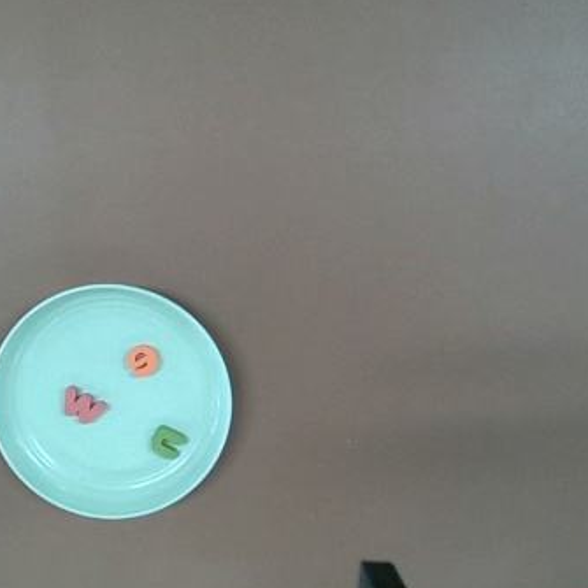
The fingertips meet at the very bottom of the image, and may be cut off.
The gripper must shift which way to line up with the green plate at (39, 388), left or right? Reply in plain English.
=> I'm going with left.
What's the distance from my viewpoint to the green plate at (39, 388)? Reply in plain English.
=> About 572mm.
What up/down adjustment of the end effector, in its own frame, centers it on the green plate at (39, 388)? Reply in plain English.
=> It's 38mm down.
